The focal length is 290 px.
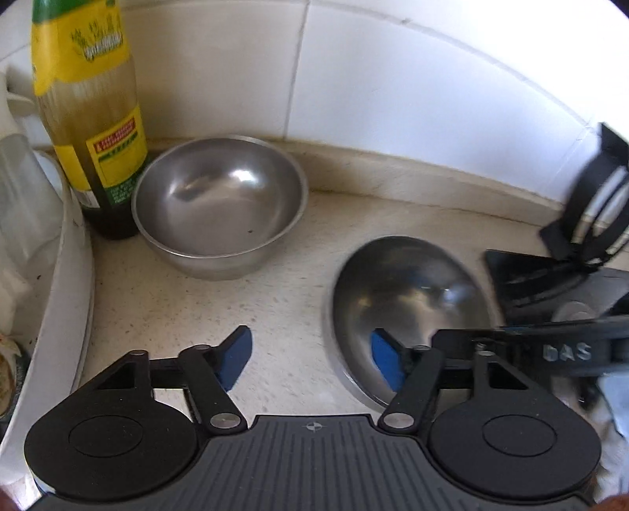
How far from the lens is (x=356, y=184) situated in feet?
0.855

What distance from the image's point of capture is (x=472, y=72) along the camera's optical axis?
0.174 m

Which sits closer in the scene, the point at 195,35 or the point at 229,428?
the point at 229,428

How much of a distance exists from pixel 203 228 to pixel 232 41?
5.34 inches

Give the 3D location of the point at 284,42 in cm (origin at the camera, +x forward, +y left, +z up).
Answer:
(15.8, 2.1, 15.3)

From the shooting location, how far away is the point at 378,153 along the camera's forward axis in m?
0.247

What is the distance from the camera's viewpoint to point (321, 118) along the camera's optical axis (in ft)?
0.708

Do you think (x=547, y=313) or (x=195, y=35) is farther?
(x=547, y=313)

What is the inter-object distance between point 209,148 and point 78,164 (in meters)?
0.096

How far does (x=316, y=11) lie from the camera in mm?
140

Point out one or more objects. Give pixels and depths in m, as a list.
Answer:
- white tray wall [70, 295]: 0.128 m

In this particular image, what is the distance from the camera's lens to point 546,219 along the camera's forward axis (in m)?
0.309

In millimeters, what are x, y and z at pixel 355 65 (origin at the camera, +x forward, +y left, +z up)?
(177, -30, 145)

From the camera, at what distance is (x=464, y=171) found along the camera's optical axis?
0.265 m

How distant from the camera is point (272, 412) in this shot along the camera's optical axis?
158 millimetres

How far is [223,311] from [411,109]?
0.214 meters

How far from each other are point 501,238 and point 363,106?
0.213m
